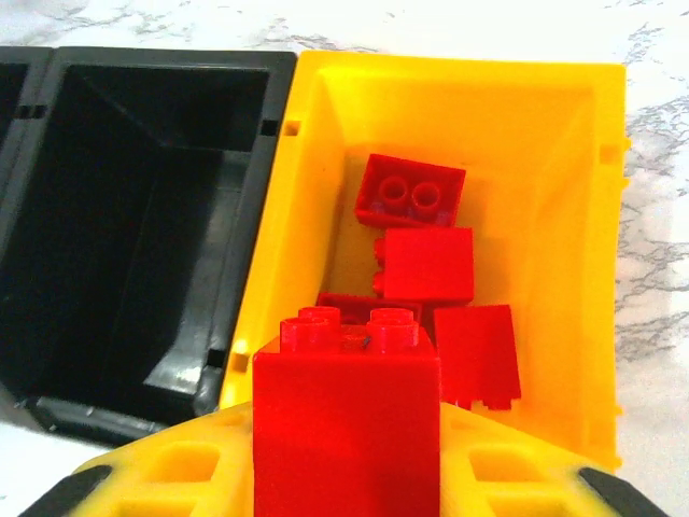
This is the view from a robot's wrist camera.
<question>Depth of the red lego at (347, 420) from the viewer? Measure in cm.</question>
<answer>about 7 centimeters</answer>
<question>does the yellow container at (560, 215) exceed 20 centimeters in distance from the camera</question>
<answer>no</answer>
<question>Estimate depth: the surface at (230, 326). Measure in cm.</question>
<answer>about 15 centimeters</answer>
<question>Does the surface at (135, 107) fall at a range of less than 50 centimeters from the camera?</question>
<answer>yes</answer>
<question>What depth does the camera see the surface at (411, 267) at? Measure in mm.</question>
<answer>about 186 millimeters</answer>
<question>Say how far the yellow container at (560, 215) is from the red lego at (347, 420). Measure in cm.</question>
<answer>about 14 centimeters</answer>
